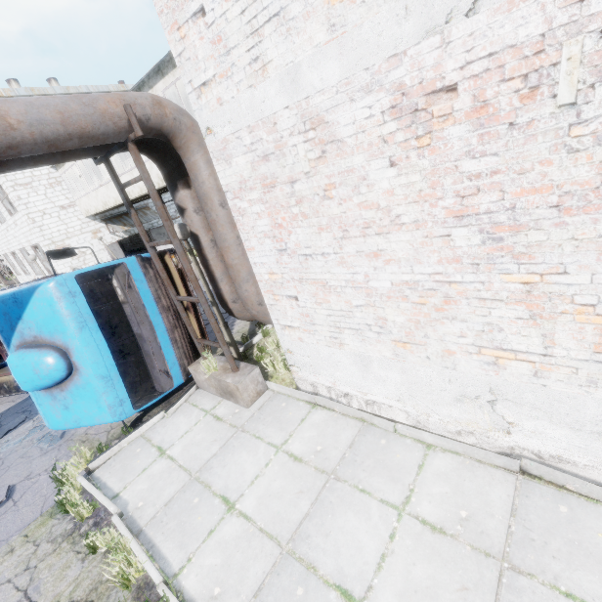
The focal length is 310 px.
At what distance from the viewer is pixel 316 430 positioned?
5.02m

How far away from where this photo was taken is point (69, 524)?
477cm

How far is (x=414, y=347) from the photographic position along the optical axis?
3.85 metres

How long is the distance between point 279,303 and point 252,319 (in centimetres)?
242

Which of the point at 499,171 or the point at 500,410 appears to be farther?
the point at 500,410

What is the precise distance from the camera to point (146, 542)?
4144mm

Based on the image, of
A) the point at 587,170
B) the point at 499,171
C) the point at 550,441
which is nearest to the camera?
the point at 587,170

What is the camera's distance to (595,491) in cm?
310

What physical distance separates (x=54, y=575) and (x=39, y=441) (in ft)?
12.9

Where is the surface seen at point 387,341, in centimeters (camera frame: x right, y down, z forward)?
(113, 53, 407)

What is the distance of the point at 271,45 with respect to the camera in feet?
10.2

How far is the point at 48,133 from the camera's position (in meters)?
3.69

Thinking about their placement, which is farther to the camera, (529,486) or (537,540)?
(529,486)

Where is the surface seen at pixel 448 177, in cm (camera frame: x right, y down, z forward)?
(129, -108, 273)

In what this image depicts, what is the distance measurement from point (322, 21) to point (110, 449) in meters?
7.12

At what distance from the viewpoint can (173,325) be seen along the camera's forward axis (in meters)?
6.84

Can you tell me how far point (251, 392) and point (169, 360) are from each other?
6.71 feet

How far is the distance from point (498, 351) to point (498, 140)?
2008 mm

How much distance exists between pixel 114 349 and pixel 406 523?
22.6ft

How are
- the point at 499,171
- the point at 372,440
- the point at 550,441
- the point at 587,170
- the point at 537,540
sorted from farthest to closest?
the point at 372,440 → the point at 550,441 → the point at 537,540 → the point at 499,171 → the point at 587,170

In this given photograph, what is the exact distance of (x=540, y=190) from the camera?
2.39m

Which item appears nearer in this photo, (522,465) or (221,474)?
(522,465)

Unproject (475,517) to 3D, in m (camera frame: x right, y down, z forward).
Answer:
(1.88, 2.33, 3.32)
